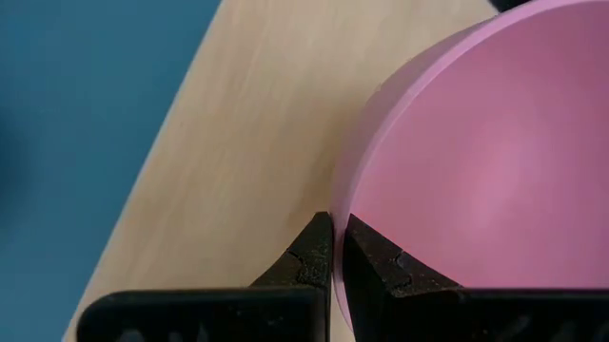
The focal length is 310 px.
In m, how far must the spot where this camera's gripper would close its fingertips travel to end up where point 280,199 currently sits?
0.061

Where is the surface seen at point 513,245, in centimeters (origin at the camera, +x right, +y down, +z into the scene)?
(9.7, 3.4, 14.4)

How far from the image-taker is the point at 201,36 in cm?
27.4

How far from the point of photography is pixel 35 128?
9.17 inches

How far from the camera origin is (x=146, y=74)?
0.260 m

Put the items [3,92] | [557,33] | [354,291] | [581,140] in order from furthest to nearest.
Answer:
[3,92] > [581,140] > [557,33] > [354,291]

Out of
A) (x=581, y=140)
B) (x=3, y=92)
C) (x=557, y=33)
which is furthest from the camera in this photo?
(x=3, y=92)

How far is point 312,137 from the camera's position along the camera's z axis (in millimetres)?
167

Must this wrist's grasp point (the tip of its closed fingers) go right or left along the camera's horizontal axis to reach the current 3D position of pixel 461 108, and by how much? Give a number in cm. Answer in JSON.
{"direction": "right", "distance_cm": 5.0}

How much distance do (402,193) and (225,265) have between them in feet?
0.311

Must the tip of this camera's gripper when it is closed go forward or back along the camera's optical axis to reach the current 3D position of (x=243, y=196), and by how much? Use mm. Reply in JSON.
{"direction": "forward", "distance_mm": 47}

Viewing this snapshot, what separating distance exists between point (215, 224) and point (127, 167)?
159 mm

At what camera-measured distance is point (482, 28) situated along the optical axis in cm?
7.8

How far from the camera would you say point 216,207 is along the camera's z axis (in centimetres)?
15.1

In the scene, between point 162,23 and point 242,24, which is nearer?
point 242,24

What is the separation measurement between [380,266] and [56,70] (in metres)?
0.284

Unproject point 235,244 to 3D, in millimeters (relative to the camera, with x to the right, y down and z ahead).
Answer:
(-37, 36, 158)

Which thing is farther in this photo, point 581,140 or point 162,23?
point 162,23

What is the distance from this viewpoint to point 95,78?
24.5cm

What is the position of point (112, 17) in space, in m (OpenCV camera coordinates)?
(-0.156, -0.126, 0.244)

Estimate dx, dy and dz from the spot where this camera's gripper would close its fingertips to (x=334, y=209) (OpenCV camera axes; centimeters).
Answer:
(-0.1, -0.8, -1.2)

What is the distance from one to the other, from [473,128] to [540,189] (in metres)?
0.047

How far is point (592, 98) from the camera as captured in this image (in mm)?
122

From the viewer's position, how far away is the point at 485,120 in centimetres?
12.6

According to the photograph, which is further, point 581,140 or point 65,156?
point 65,156

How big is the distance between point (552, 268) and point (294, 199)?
5.02 inches

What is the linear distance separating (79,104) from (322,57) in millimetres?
205
